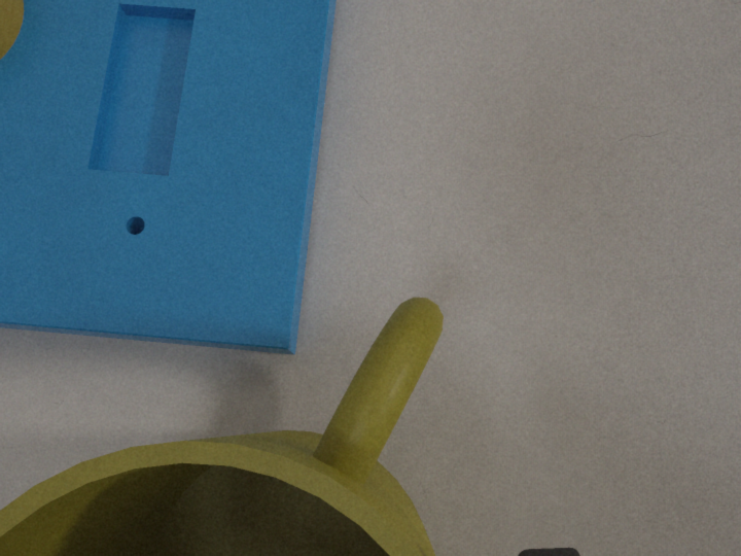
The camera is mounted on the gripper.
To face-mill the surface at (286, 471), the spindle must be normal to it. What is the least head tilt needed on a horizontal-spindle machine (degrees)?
90
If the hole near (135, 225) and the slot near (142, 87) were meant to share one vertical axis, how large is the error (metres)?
0.043
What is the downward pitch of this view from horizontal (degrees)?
78
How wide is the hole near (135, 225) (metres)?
0.005
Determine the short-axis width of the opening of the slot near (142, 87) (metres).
0.024
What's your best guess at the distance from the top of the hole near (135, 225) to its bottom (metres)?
0.009
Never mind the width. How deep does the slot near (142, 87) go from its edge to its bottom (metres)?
0.006
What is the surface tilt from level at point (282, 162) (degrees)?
0
